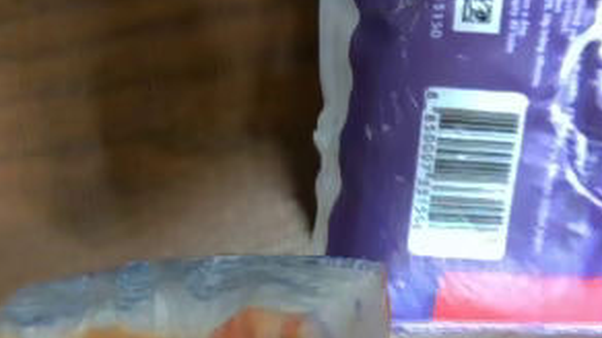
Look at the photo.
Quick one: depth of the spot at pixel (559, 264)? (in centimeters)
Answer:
About 13.3 centimeters.
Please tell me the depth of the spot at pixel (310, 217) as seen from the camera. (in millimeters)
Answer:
About 186 millimeters.
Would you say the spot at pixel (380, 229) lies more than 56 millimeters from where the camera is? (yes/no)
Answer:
Yes.
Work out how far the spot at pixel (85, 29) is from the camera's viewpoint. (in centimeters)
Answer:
About 17.6 centimeters.
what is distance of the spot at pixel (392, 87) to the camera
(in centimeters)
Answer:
About 13.0 centimeters.
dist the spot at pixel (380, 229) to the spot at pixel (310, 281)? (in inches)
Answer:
About 1.8 inches.
